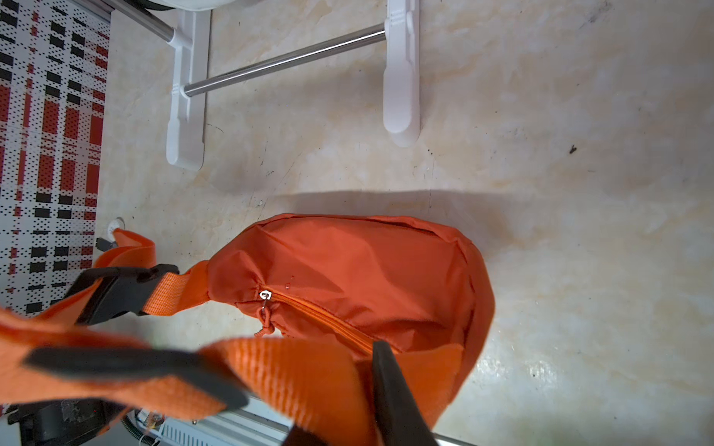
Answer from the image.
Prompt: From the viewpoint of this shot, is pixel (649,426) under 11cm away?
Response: no

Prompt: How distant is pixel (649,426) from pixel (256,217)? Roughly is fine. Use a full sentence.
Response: Pixel (256,217) and pixel (649,426) are 47cm apart.

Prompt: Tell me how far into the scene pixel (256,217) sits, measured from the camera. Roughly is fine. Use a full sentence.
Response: The range from the camera to pixel (256,217) is 40cm.

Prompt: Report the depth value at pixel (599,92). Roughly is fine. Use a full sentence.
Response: The image puts pixel (599,92) at a depth of 24cm.

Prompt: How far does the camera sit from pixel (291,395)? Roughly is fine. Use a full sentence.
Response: Pixel (291,395) is at a depth of 6cm.

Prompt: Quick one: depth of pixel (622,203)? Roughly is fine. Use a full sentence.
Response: Pixel (622,203) lies at roughly 23cm from the camera.

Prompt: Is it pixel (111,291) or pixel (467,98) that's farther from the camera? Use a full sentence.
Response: In terms of distance to the camera, between pixel (111,291) and pixel (467,98) the larger belongs to pixel (467,98).

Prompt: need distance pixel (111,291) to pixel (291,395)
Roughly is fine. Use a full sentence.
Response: The direct distance between pixel (111,291) and pixel (291,395) works out to 22cm.

